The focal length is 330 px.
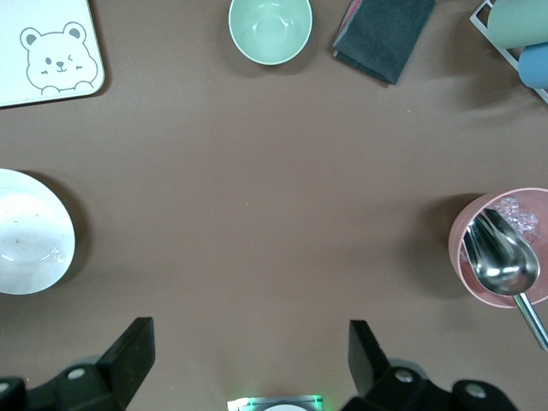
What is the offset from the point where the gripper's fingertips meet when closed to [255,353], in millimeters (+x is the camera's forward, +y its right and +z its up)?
(491, -30, -230)

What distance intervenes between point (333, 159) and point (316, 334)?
33.9 cm

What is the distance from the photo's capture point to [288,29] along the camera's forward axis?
51.5cm

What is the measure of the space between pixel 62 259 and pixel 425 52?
715 millimetres

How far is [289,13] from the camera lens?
0.51 meters

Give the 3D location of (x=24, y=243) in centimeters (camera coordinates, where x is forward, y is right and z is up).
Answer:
(59.8, -45.9, -6.7)

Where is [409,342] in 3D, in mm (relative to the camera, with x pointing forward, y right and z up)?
(650, 264, -267)

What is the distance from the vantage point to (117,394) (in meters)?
0.12

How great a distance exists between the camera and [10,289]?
59.2 cm

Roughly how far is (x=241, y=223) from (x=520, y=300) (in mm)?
474

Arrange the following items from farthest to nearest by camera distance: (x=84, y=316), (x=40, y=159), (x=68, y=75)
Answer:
(x=84, y=316) > (x=40, y=159) > (x=68, y=75)

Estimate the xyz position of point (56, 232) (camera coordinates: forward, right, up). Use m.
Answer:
(0.592, -0.395, -0.046)

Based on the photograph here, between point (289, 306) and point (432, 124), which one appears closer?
point (432, 124)

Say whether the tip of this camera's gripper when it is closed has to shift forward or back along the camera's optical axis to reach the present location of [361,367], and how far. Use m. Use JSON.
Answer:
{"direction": "back", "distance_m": 0.038}

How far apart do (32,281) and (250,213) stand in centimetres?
41.6

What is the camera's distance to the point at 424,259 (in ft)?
2.01

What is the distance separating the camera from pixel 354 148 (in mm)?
567

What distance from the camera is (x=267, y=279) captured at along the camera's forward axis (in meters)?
0.62

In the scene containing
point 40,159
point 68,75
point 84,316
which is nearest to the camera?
point 68,75

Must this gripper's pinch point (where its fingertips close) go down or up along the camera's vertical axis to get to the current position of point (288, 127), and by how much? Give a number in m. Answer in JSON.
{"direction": "up", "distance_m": 0.194}

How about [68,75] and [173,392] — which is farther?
[173,392]

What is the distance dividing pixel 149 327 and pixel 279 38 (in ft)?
1.63

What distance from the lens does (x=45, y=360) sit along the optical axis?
0.66 m

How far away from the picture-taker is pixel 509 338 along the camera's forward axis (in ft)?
2.13

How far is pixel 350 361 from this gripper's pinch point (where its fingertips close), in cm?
4.9

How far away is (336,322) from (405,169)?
0.32 metres
